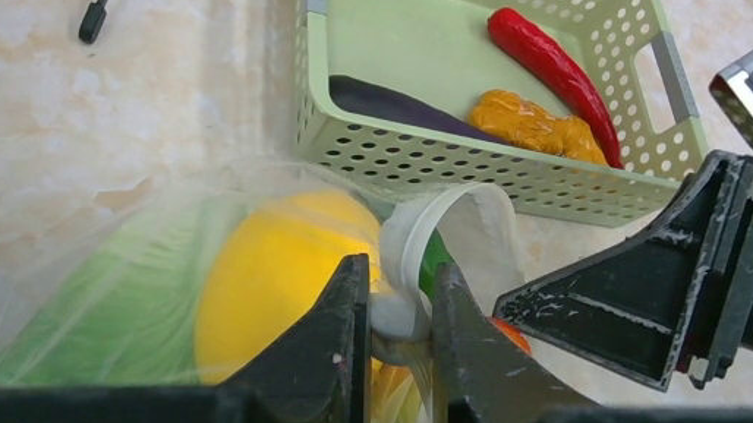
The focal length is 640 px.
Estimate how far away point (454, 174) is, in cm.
38.8
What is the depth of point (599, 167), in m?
0.389
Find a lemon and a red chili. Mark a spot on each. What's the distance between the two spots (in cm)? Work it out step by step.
Lemon: at (284, 248), depth ≈ 19.8 cm
Red chili: at (517, 35), depth ≈ 49.6 cm
Gap across the image ≈ 19.1 cm
Depth gap = 49.6 − 19.8 = 29.8 cm
Distance = √(gap across the image² + depth gap²) = √(19.1² + 29.8²) = 35.4 cm
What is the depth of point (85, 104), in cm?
34.4
